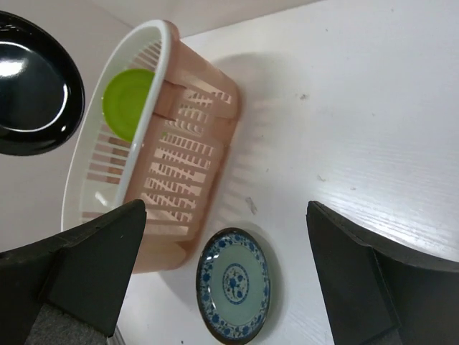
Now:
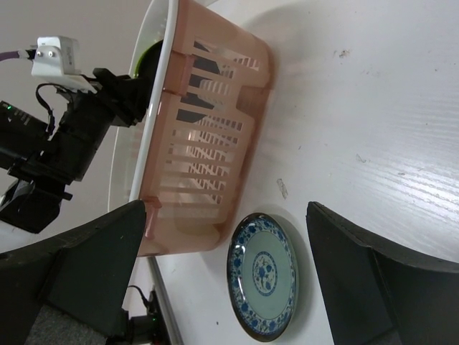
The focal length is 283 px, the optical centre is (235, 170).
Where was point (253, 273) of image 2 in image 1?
[223, 285]
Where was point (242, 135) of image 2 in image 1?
[214, 159]
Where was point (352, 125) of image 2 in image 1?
[313, 152]
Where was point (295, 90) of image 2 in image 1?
[261, 123]
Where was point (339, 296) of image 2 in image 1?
on the gripper
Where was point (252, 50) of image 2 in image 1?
[225, 86]
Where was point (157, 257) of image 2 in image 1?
hidden
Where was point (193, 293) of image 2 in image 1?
[152, 317]
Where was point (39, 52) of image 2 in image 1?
moved
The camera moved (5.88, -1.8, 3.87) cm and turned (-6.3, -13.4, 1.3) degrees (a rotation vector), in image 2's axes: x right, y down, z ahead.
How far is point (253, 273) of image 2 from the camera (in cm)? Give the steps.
Same point in image 1: (223, 285)
Lens distortion: small
With the camera's turn undone = (223, 285) rotated by (6.3, 13.4, -1.3) degrees = (291, 251)
Shift in x = 291 − 253 = 38 px
Pixels from centre = 291 − 235 = 56 px
Depth = (focal length × move right − pixels from centre × move ahead) / shift = (283 × 5.88 − 56 × 3.87) / 38 = (1664.04 − 216.72) / 38 = 1447.32 / 38 = 38.1 cm
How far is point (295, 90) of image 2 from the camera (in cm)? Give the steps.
Same point in image 1: (261, 123)
Lens distortion: small
With the camera's turn undone = (261, 123) rotated by (6.3, 13.4, -1.3) degrees = (331, 85)
Shift in x = 331 − 295 = 36 px
Pixels from centre = 331 − 235 = 96 px
Depth = (focal length × move right − pixels from centre × move ahead) / shift = (283 × 5.88 − 96 × 3.87) / 36 = (1664.04 − 371.52) / 36 = 1292.52 / 36 = 35.9 cm
